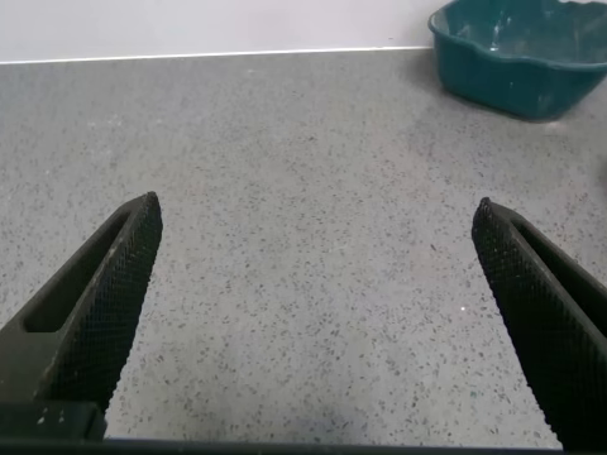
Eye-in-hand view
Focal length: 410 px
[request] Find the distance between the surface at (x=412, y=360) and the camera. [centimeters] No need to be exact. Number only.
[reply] 27
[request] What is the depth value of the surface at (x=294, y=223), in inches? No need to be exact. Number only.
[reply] 14
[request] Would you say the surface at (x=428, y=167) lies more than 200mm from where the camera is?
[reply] yep
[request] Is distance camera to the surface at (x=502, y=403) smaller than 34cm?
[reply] yep
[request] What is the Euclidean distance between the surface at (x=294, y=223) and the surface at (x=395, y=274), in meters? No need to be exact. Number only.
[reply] 0.10
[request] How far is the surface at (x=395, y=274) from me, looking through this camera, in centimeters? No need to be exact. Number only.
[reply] 32
